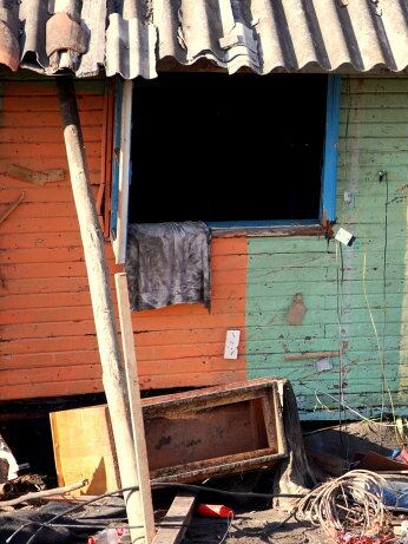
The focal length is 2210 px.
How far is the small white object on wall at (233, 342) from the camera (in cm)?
1689.1
